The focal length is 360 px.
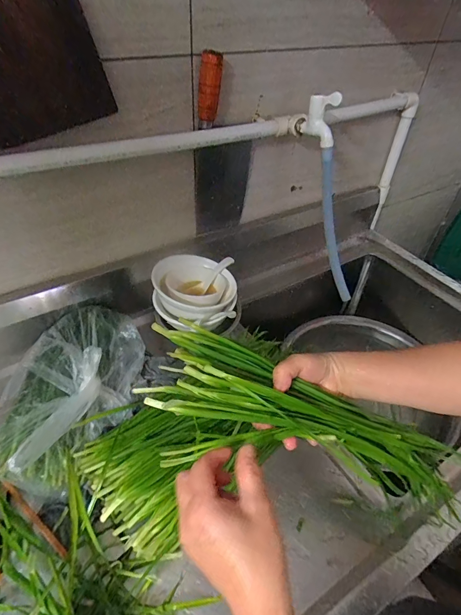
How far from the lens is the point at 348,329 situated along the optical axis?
1073mm

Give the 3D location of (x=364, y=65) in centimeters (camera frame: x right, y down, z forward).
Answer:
(30.5, -54.7, 80.5)

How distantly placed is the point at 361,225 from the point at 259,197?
433 millimetres

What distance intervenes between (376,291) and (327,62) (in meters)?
0.589

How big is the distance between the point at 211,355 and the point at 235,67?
504 mm

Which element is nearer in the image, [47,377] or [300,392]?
[300,392]

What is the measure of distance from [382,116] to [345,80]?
15.6cm

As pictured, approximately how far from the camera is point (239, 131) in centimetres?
65.0

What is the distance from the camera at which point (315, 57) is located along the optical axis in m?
0.715

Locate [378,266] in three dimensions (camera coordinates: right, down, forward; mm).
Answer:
(419, -117, 1007)

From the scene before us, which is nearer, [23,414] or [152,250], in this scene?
[23,414]

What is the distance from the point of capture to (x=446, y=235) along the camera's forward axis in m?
1.452

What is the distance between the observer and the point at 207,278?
74.3 cm

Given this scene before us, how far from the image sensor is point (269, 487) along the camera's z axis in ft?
1.712

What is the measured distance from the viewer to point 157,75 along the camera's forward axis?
55.5 cm

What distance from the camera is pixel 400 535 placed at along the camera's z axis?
48.4cm

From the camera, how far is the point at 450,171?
122.1cm

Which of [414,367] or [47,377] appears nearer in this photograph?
[414,367]

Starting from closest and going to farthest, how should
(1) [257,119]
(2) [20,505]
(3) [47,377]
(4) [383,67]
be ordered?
(2) [20,505]
(3) [47,377]
(1) [257,119]
(4) [383,67]

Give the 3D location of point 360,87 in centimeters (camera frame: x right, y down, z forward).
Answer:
(30.9, -52.3, 84.5)

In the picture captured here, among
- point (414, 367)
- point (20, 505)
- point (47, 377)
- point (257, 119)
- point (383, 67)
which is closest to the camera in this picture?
point (414, 367)

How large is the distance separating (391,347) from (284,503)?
0.683m

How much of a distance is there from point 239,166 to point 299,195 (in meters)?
0.234
